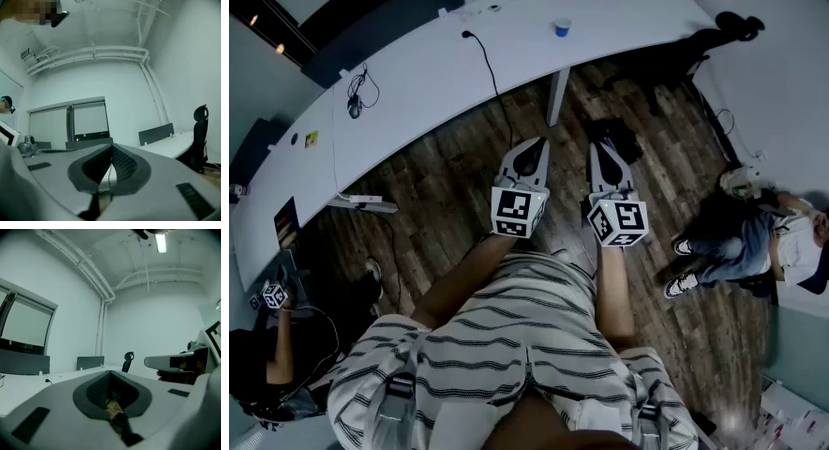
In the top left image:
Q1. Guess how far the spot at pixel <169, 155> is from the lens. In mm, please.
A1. Approximately 478 mm.

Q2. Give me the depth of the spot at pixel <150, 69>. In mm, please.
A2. The camera is 1590 mm from the spot at pixel <150, 69>.

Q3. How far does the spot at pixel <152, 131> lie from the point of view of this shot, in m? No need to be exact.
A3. 1.05 m, roughly.

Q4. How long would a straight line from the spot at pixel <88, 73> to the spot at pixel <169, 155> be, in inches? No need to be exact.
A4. Estimated: 79 in.

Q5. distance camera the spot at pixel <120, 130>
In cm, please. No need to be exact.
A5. I'd estimate 116 cm.

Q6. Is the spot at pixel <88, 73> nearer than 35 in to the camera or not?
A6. no

